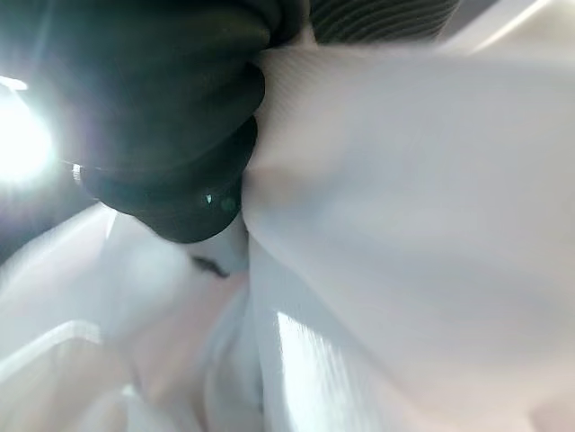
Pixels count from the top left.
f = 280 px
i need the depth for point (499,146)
79 mm

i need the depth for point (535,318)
80 mm

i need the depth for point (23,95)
51 mm

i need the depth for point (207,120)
62 mm

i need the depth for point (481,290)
82 mm

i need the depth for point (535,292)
80 mm

